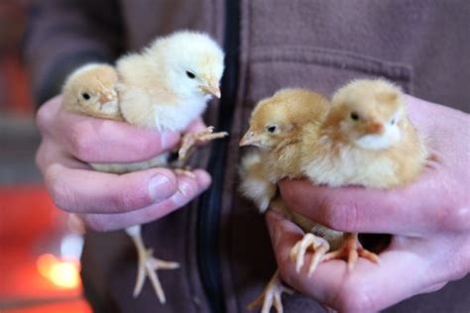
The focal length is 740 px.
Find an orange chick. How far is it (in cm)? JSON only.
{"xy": [363, 147], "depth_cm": 33.7}
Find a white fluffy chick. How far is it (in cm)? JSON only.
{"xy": [165, 108], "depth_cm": 40.3}
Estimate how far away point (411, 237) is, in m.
0.35
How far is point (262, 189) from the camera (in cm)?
39.0
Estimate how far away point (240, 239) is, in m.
0.42
